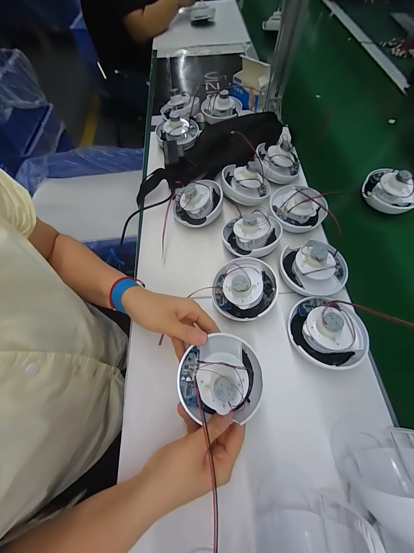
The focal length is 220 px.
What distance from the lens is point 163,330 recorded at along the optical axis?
292 millimetres

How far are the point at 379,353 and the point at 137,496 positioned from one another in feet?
1.812

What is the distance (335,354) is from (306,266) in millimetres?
137

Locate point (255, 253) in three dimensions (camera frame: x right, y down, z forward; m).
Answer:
(0.084, -0.043, 0.383)

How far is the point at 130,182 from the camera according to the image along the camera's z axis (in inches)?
32.94

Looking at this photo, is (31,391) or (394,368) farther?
(394,368)

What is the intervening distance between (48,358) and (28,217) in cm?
16.7

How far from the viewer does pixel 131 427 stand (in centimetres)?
33.2

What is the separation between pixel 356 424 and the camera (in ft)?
1.083

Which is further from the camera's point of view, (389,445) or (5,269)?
(389,445)

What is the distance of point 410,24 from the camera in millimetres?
920

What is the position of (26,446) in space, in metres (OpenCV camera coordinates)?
(-0.153, 0.142, 0.194)

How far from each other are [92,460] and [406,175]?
2.433ft

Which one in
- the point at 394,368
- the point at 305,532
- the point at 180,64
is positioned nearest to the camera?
the point at 305,532

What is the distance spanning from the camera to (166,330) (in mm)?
292

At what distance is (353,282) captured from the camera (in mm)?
485

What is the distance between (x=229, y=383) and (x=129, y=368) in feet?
0.607

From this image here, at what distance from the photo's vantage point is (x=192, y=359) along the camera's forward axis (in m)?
0.296

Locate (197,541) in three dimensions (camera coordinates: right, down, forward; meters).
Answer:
(-0.012, 0.320, 0.290)

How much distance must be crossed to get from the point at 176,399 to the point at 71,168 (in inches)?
34.12

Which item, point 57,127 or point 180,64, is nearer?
point 180,64

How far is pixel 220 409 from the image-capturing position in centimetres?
27.2

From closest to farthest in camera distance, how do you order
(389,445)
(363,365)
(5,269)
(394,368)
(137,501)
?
1. (5,269)
2. (137,501)
3. (389,445)
4. (363,365)
5. (394,368)
